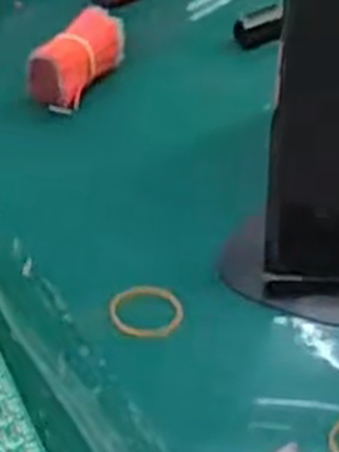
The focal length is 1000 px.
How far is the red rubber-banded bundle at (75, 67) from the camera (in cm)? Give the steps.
Opposite edges: (116, 16), (34, 101)
True span ≈ 7.2 cm
Apparent span = √((116 - 34)² + (101 - 16)²) = 118 px
Depth = focal length · true span / apparent span = 1000 · 7.2 / 118 = 61.0 cm
